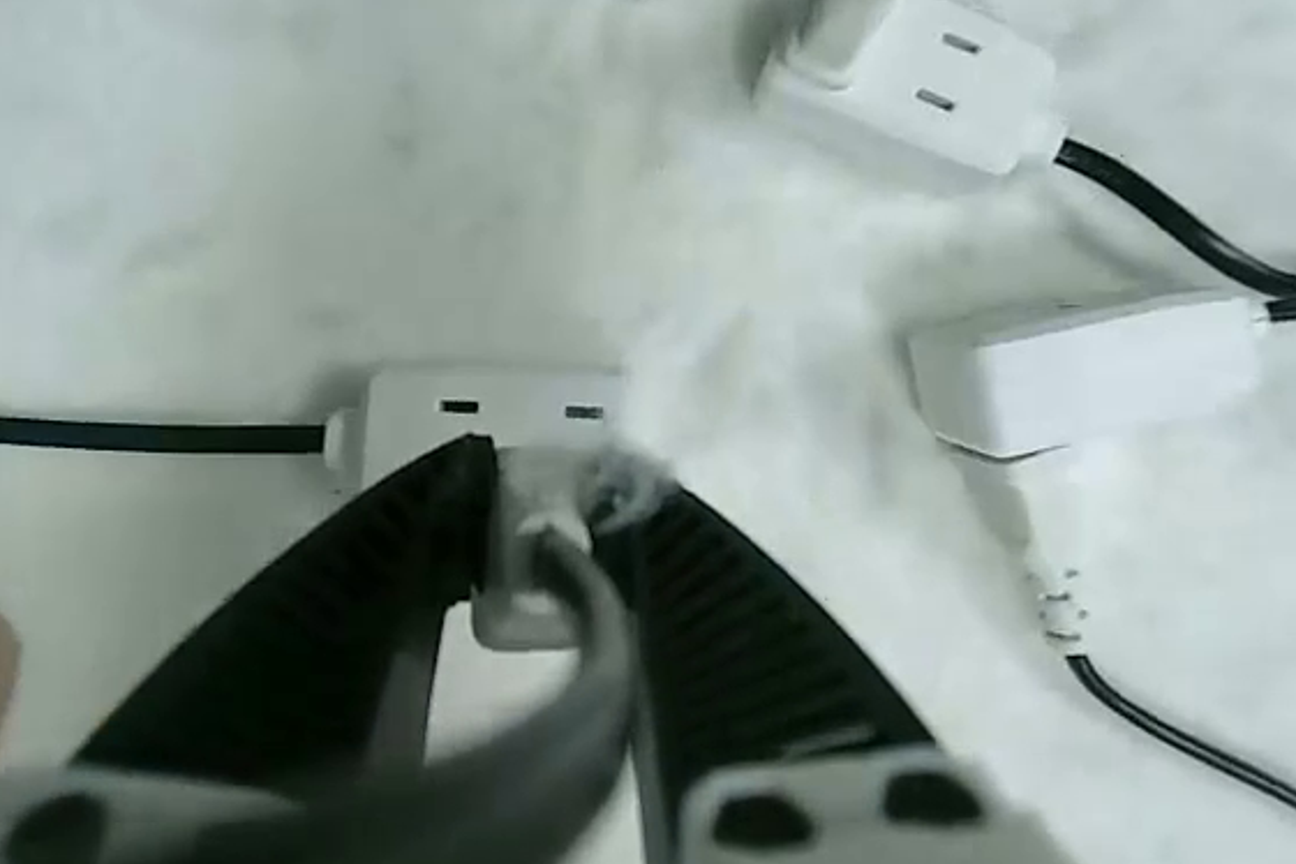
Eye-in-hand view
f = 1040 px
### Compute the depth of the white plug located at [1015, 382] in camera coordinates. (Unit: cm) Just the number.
17.1

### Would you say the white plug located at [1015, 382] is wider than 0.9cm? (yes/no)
Yes.

